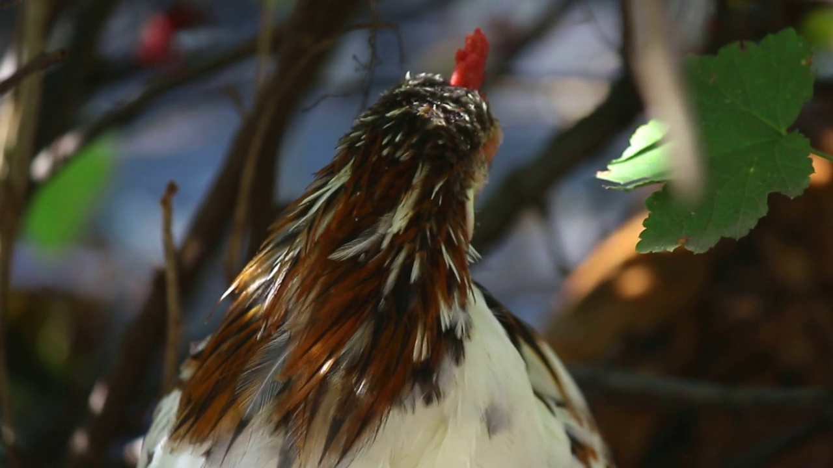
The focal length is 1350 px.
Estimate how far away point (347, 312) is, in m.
0.52
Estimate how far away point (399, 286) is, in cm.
51.8
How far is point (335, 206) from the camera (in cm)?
52.8
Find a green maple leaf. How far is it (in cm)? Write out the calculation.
Pixel: (740, 142)
Edges: (690, 249), (791, 29)
Apparent size = √((791 - 690)² + (249 - 29)²) = 242 px
Actual size ≈ 9.0 cm
Distance = focal length · actual size / apparent size = 1350 · 9.0 / 242 = 50.2 cm
